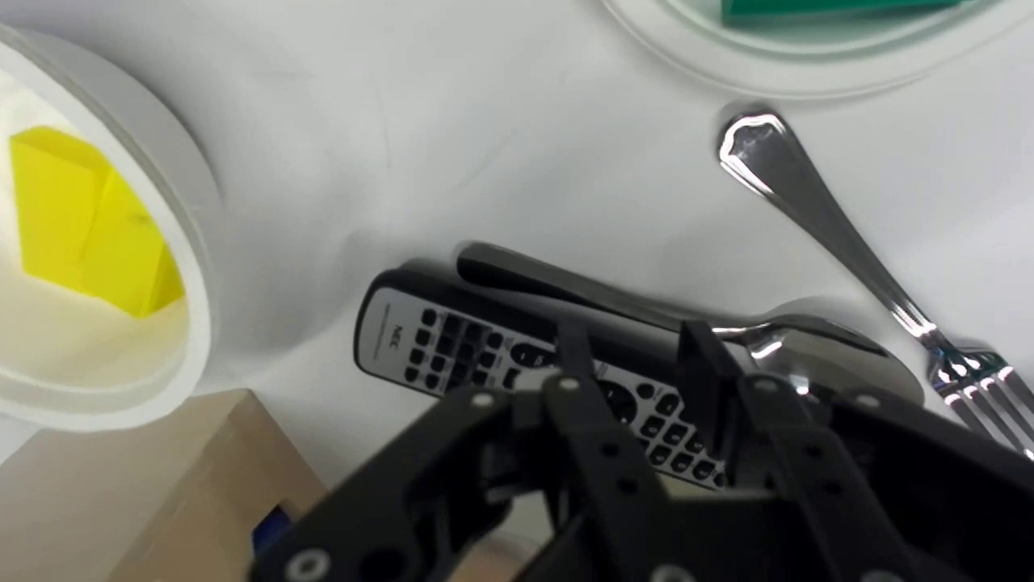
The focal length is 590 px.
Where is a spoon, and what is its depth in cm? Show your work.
Position in the image: (805, 348)
Opposite edges: (474, 243), (923, 393)
Size in pixels = √((923 − 474)² + (393 − 243)²) = 473 px
Actual size ≈ 17.3 cm
Depth = focal length × actual size / size in pixels = 590 × 17.3 / 473 = 21.6 cm
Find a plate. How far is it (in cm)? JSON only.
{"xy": [838, 53], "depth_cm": 16.0}
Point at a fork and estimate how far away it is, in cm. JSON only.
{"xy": [978, 385], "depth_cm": 22.2}
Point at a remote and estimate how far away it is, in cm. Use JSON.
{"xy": [443, 340], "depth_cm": 21.3}
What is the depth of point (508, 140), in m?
0.196
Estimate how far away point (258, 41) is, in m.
0.189
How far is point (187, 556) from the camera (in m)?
0.232
